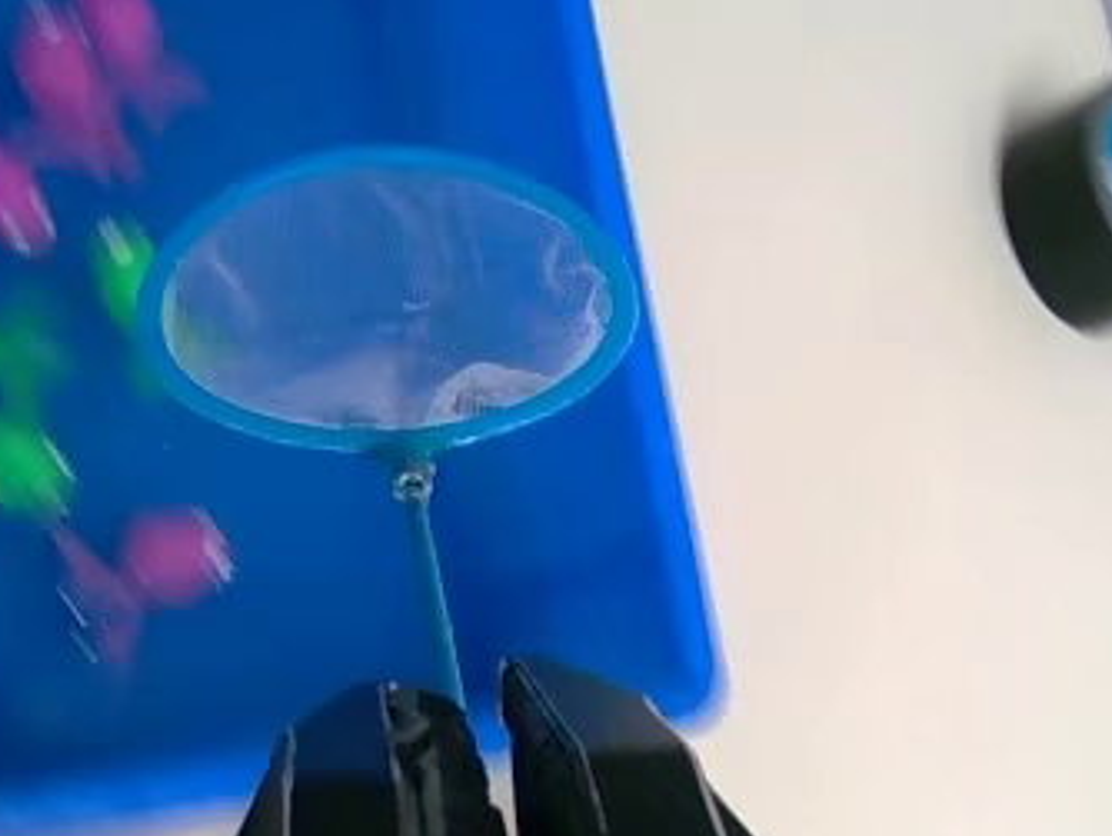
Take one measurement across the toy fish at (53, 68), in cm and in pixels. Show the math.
Physical size ≈ 3.9 cm
Endpoints: (31, 0), (88, 171)
Size in the image = √((88 - 31)² + (171 - 0)²) = 180 px
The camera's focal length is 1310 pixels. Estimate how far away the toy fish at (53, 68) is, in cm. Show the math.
Distance from the camera = focal length · physical size / size in the image = 1310 · 3.9 / 180 = 28.4 cm
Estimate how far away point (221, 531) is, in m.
0.28
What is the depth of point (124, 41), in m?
0.29
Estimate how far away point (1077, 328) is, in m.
0.50
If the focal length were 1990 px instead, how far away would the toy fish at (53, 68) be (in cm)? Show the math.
Distance from the camera = focal length · physical size / size in the image = 1990 · 3.9 / 180 = 43.1 cm
